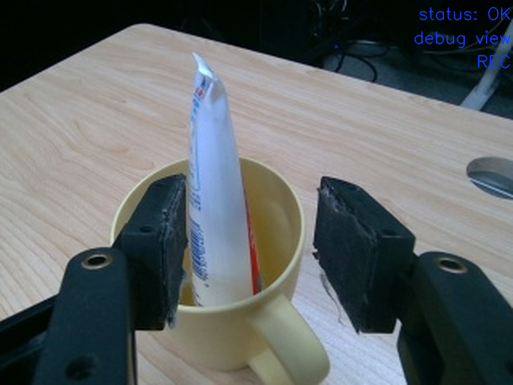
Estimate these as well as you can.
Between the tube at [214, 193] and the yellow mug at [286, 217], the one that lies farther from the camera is the yellow mug.
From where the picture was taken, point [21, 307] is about nine inches away.
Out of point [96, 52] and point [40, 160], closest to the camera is point [40, 160].
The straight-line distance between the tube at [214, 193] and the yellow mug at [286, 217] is two inches.
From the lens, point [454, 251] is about ten inches away.
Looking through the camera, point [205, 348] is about six inches away.
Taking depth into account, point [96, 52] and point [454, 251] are twenty-one inches apart.
